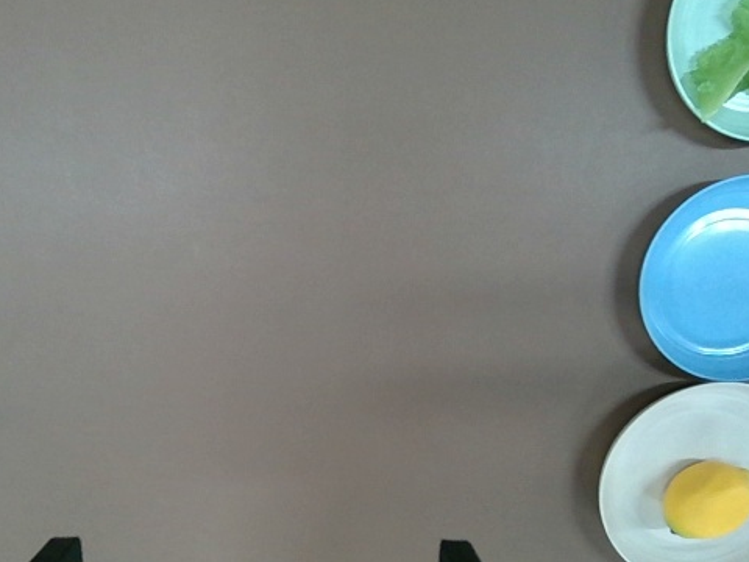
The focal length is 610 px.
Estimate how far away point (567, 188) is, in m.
0.580
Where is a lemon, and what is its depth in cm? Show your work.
Pixel: (710, 495)
Opposite edges: (709, 461), (709, 537)
Apparent size = 537 - 461 = 76 px
Real size: about 7.5 cm
Distance from the camera = focal length * real size / apparent size = 610 * 7.5 / 76 = 60.2 cm
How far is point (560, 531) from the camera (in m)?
0.654
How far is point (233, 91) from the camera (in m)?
0.570
